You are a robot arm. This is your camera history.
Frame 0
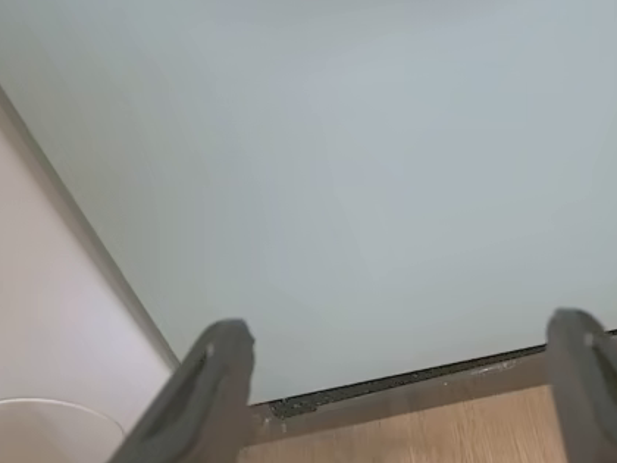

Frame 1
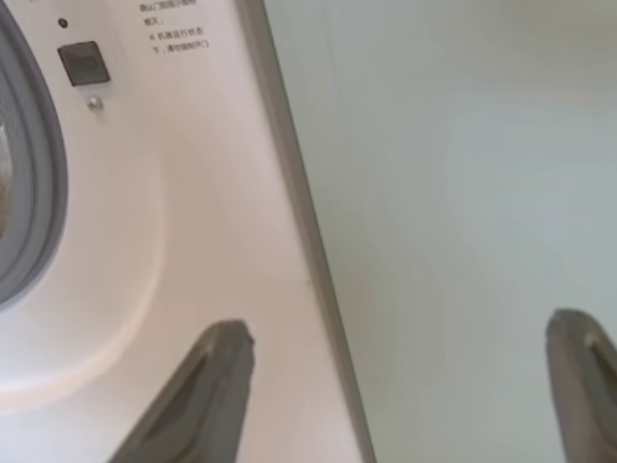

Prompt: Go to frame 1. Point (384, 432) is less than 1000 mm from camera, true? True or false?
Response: true

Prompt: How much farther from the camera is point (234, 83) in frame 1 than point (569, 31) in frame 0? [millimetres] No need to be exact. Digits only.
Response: 60

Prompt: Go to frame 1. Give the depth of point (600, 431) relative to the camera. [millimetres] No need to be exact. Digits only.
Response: 80

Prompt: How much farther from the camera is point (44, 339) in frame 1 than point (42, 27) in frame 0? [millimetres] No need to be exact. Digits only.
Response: 243

